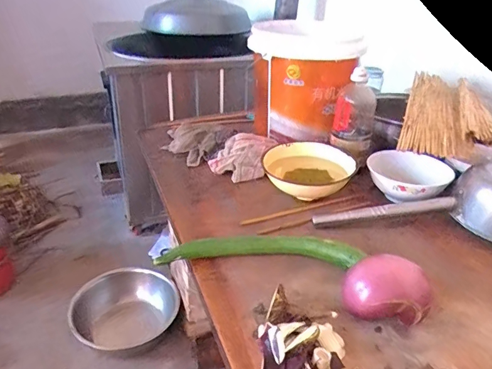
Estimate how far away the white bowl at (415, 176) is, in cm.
82.0
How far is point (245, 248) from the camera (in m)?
0.65
